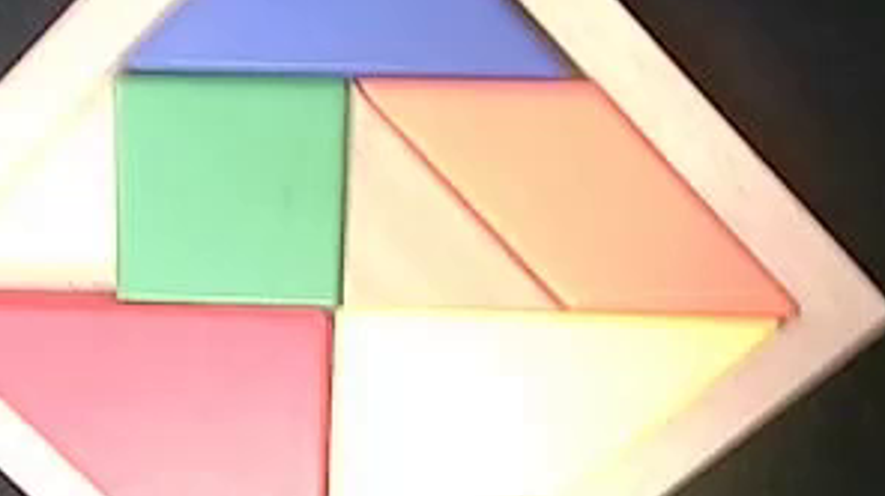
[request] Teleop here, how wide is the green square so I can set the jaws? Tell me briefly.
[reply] 1.4 inches
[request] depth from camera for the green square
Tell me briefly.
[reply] About 8.3 inches.
